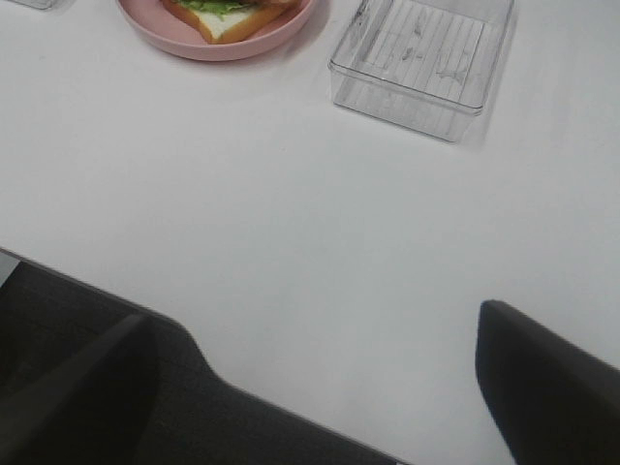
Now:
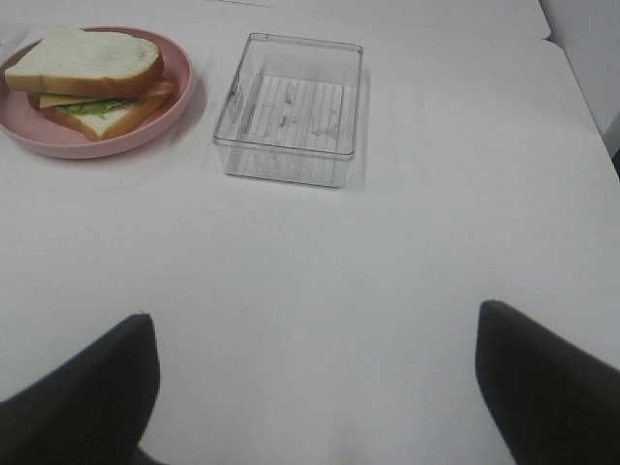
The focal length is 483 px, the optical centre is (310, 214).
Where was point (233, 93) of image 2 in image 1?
[360, 13]
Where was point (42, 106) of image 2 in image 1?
out of view
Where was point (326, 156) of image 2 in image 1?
[447, 105]
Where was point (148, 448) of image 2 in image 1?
[212, 362]
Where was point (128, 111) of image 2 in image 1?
[247, 16]
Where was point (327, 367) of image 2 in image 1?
[399, 332]
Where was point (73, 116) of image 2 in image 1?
[192, 12]
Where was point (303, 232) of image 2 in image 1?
[403, 184]
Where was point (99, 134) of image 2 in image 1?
[215, 36]
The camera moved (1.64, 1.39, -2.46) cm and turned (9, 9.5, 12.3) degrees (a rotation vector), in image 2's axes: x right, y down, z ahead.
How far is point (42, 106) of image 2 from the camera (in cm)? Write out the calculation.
Match in image 1: out of view, so can't triangulate
Depth ~ 49.2 cm
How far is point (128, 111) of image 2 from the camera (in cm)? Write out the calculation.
Match in image 1: (247, 16)
Lens distortion: small
Corrected for the turn = (247, 16) rotated by (-9, -9.5, -12.3) degrees = (135, 119)
Parallax in y = 119 - 111 = 8 px, too small to triangulate
Depth ~ 49.6 cm
